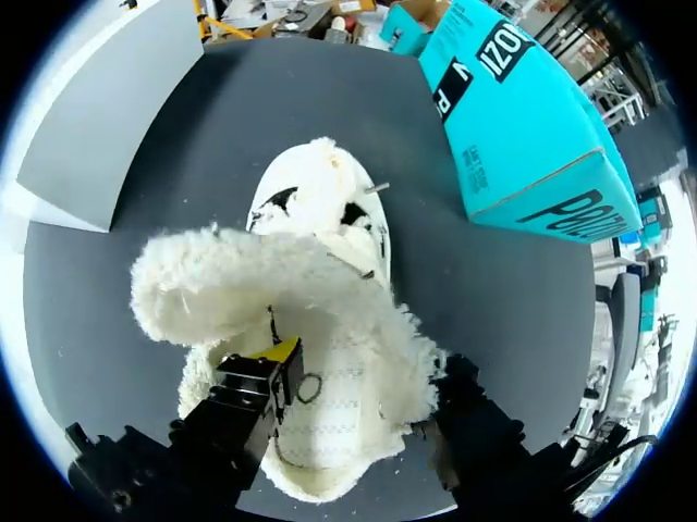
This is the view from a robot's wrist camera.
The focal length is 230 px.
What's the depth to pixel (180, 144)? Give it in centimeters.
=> 16.5 cm
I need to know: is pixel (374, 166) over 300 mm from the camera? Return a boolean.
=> false
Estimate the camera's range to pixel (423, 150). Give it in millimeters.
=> 213 mm
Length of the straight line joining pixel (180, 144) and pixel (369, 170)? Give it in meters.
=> 0.196 m
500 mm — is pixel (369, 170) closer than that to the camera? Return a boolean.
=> true
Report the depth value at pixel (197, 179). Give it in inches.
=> 6.5 in
